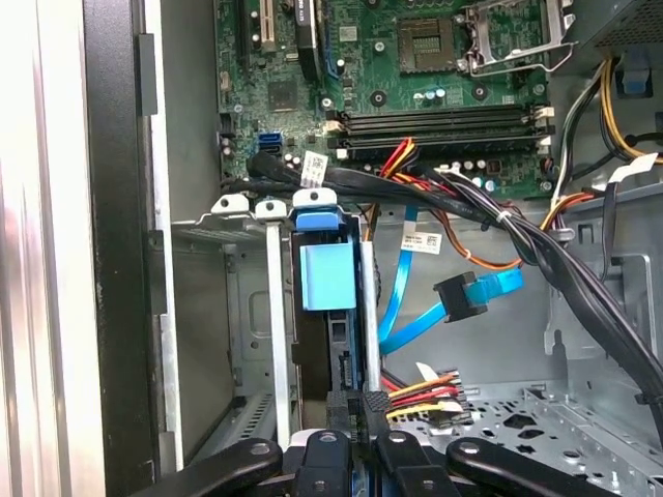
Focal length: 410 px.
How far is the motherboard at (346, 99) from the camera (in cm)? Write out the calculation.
True size ≈ 24.3 cm
Edge pixels: (219, 99), (547, 99)
Size in the image = 547 − 219 = 328 px
Depth = focal length × true size / size in the image = 410 × 24.3 / 328 = 30.4 cm
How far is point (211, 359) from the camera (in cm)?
26.3
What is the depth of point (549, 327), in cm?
25.6
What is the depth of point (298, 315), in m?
0.167
